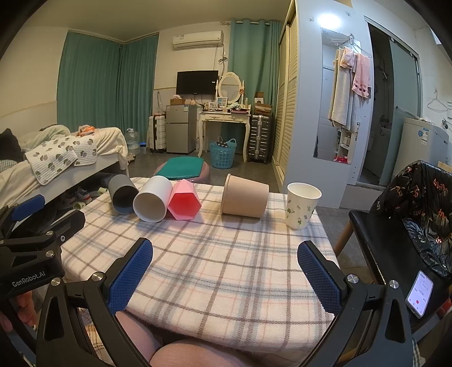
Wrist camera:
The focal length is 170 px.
Q1. If the white cup at 297,213 were pushed sideways toward the image's nearest edge, would it go right or left?
A1. right

Q2. Measuring sideways from the white cup at 297,213, which edge of the frame, right or left, could a ruler reach only in the longest distance?
A2. left

